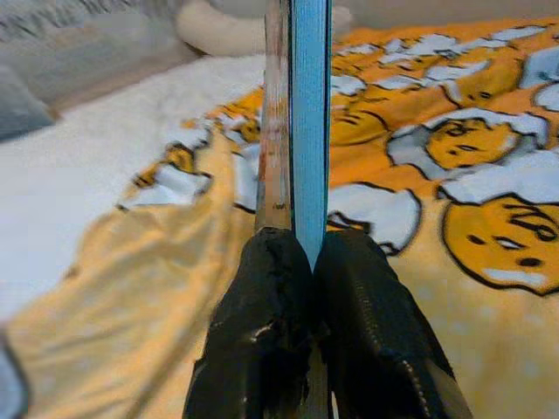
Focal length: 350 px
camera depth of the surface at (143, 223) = 0.363 m
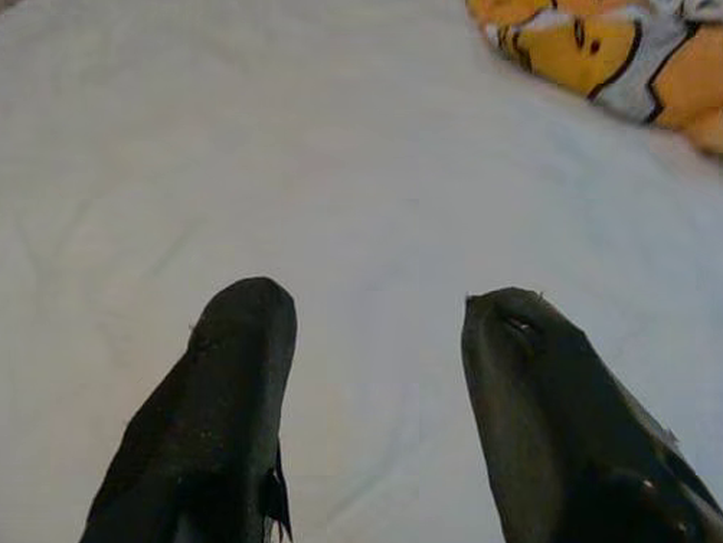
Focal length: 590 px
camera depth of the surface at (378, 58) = 0.604 m
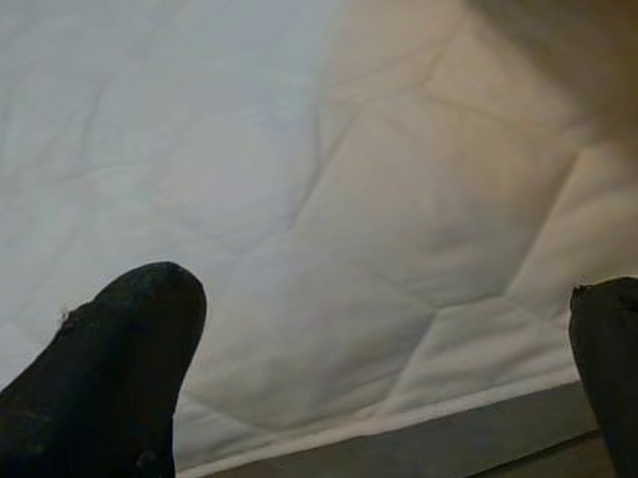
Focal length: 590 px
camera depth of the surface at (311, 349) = 0.335 m
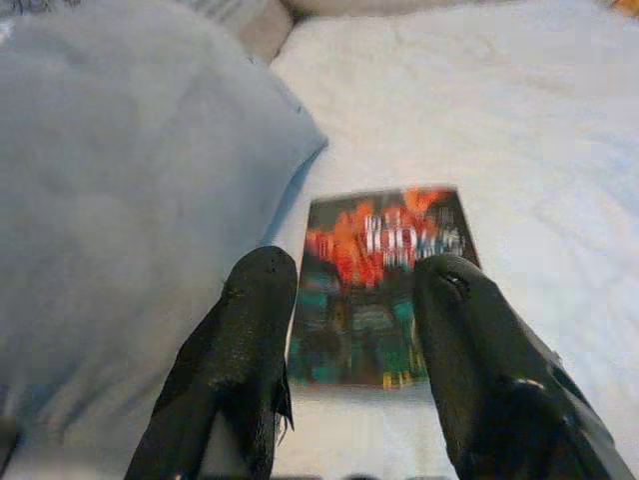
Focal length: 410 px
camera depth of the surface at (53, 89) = 0.241 m
